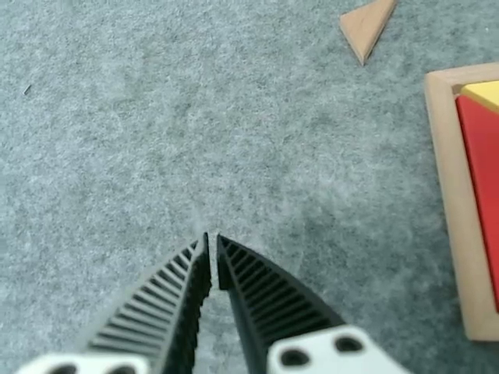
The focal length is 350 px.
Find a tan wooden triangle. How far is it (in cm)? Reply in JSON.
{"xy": [369, 23], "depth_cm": 19.8}
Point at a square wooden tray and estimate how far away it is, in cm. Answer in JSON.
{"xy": [448, 194], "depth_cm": 16.0}
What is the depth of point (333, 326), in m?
0.081
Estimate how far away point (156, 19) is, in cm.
26.7
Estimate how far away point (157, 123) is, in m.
0.233
